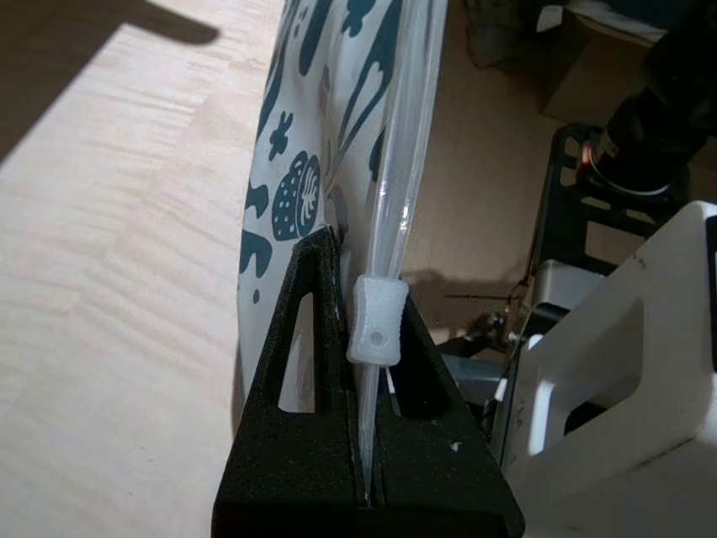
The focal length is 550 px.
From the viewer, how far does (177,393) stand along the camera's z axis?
23.7 centimetres

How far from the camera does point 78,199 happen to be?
0.275 meters

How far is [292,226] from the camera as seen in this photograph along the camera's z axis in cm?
17.8

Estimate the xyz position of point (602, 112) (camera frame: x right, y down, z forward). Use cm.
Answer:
(65.0, -42.3, 155.4)

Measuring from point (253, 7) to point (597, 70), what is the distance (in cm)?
128.4

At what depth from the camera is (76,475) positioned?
210 millimetres

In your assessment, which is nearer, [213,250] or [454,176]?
[213,250]

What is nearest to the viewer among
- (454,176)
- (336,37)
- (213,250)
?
(336,37)

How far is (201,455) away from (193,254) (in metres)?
0.101

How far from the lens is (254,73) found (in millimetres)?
353

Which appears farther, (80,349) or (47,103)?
(47,103)

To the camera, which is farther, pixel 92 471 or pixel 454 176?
pixel 454 176

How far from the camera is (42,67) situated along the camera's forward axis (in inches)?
12.47

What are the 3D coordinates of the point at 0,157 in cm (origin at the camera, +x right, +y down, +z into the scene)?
(-19.7, -6.2, 27.7)

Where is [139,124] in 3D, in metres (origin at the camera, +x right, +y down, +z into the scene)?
(-0.130, -0.086, 0.311)

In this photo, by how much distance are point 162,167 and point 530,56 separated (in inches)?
65.02

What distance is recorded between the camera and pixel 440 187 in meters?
1.385

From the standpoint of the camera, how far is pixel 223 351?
0.252 metres

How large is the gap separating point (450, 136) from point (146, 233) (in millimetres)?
1305

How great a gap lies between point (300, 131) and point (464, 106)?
1480 millimetres

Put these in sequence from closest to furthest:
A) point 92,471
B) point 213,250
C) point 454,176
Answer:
point 92,471 → point 213,250 → point 454,176

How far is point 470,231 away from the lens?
1.340 m
